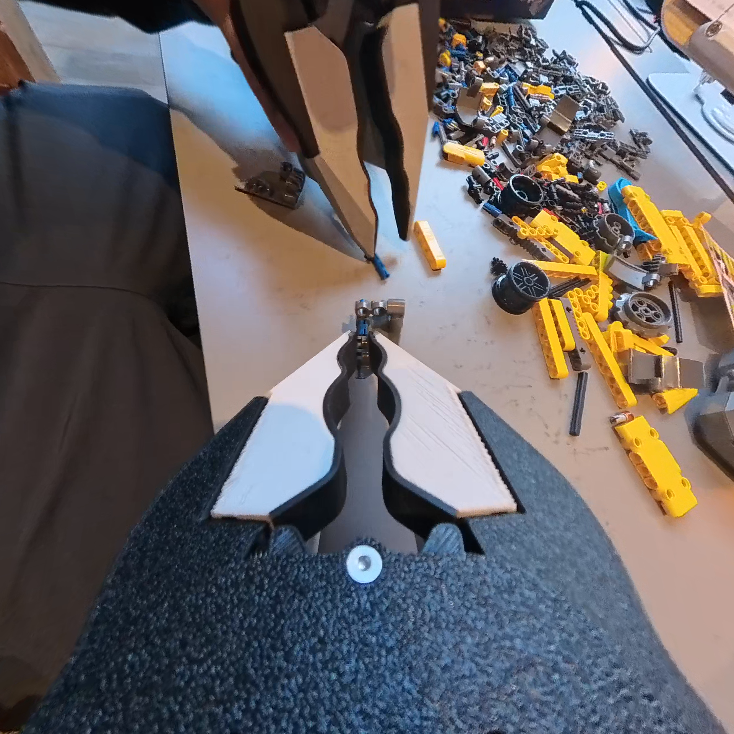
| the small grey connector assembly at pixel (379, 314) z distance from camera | 15.3 centimetres |
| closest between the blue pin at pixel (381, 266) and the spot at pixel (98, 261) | the blue pin at pixel (381, 266) |
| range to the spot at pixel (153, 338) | 24.3 centimetres |
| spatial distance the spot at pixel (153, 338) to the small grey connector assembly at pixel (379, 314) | 19.7 centimetres |
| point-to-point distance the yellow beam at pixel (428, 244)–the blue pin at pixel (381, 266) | 3.9 centimetres |
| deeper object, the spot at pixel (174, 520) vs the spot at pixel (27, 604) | the spot at pixel (27, 604) |
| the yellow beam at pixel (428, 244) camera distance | 21.0 centimetres |
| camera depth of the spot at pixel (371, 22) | 14.4 centimetres |
